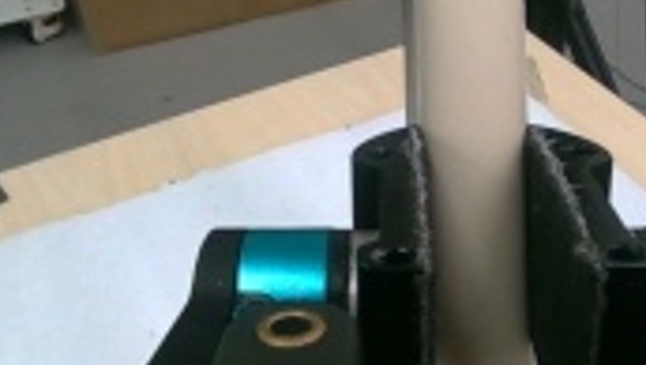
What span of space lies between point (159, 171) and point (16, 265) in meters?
0.121

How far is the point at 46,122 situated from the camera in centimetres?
177.1

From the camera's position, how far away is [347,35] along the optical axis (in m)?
1.979

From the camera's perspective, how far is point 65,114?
1.791m

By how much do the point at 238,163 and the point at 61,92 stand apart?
55.54 inches

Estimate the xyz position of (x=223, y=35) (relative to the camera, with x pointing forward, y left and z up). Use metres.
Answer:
(2.009, 0.237, 0.357)

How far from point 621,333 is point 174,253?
17.29 inches

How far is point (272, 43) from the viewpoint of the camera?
6.453 ft

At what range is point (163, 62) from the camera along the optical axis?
192.6 centimetres

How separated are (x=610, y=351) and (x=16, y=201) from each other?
553mm

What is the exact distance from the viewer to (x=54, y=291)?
18.98 inches

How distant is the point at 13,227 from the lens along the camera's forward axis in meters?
0.555

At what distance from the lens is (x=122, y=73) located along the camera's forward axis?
1.908m

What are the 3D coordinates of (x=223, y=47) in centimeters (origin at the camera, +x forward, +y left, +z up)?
(196.9, 23.2, 32.3)

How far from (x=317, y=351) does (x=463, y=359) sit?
0.047 metres

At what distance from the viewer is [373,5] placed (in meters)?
2.078

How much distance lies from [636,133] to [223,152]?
299 mm

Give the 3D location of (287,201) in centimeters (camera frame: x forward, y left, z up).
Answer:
(52.6, 2.1, -1.2)
